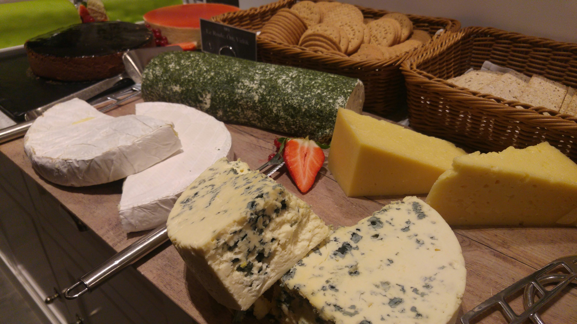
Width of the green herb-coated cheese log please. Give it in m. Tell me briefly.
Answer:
Maybe 0.085 metres.
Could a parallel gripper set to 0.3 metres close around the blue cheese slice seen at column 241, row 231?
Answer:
yes
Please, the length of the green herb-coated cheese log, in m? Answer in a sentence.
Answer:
It measures roughly 0.294 metres.
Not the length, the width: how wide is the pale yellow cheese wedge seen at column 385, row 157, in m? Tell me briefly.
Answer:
roughly 0.079 metres
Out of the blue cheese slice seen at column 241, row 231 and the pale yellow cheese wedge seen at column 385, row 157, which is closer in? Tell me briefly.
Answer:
The blue cheese slice, I think.
